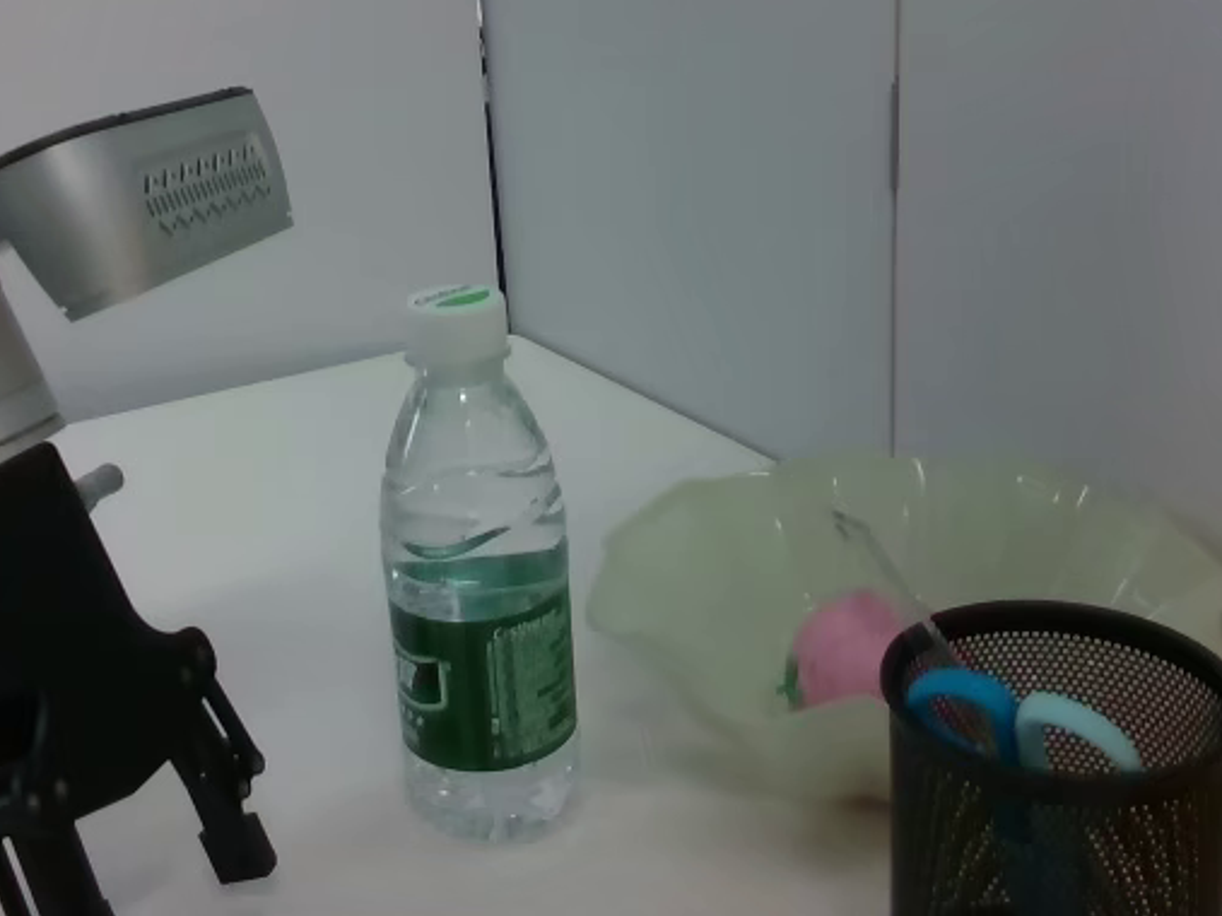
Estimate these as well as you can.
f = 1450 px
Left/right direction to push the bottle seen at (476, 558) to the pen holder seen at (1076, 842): right.
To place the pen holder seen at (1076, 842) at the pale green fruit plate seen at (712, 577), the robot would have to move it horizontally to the left in the image.
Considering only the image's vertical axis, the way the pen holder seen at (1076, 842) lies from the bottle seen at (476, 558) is down.
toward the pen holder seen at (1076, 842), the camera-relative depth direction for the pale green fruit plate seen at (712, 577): closer
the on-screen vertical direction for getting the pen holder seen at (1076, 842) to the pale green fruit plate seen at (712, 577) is up
